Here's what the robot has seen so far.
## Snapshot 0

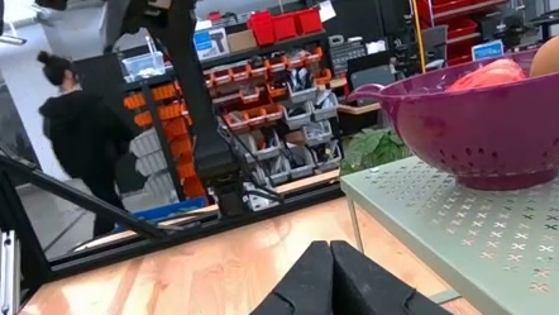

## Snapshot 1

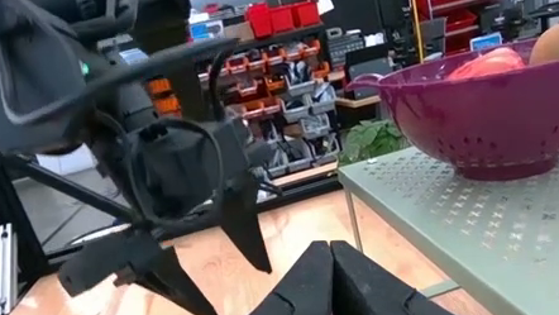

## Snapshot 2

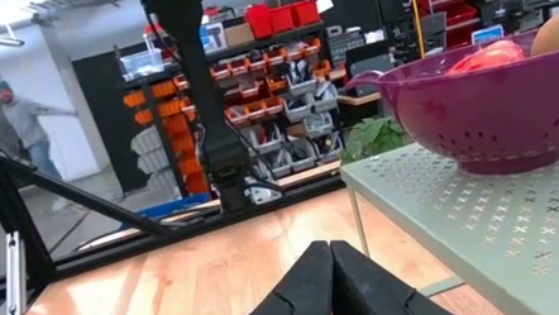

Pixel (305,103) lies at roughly 2.350 meters from the camera.
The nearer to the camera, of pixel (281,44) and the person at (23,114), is pixel (281,44).
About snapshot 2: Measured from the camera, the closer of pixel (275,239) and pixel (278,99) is pixel (275,239).
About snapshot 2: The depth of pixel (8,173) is 0.671 meters.
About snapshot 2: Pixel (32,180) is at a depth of 0.679 meters.
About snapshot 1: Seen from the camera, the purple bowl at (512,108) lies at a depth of 0.206 meters.
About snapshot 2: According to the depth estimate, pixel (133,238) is 0.758 meters from the camera.
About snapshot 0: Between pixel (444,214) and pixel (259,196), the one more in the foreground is pixel (444,214).
